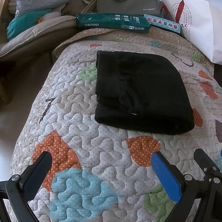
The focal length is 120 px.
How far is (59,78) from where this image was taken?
10.27 inches

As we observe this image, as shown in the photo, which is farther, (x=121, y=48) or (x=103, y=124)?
(x=121, y=48)

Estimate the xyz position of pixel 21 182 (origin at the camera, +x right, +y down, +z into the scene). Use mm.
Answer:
(-59, 47, 50)

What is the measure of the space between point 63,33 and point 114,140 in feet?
1.60

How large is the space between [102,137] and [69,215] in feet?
0.42

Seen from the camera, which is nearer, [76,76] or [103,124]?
[103,124]

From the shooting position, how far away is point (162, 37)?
0.45m

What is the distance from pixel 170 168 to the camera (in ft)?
0.25

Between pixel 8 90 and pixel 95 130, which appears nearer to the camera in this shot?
pixel 95 130

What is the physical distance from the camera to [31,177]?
60mm

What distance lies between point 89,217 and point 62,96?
0.22 metres

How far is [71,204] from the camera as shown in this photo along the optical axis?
0.11m

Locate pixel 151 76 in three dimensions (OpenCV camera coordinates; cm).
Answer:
(7.6, -6.3, 20.2)

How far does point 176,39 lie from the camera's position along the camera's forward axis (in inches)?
17.87

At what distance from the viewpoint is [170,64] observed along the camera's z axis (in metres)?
0.23

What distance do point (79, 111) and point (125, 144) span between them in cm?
9.6

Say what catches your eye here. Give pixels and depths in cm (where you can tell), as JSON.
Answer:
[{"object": "black pants", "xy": [142, 92], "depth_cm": 17.9}, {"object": "quilted heart-patterned cover", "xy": [102, 142], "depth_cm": 17.4}, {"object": "grey laptop bag", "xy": [127, 0]}, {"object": "green paper ream", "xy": [113, 22], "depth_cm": 39.9}, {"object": "white paper bag", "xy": [205, 29]}]

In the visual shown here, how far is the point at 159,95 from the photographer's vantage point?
0.17 meters
